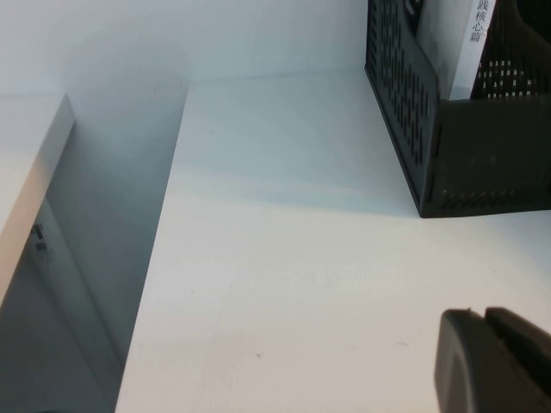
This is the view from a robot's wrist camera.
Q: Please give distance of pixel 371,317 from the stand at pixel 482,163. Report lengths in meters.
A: 0.136 meters
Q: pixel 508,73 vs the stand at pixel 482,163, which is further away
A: Pixel 508,73
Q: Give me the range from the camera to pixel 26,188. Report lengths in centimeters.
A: 47.2 centimeters
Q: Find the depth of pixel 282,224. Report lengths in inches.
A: 15.7 inches
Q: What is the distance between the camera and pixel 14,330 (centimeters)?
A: 76.3 centimeters
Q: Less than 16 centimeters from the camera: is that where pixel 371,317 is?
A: No
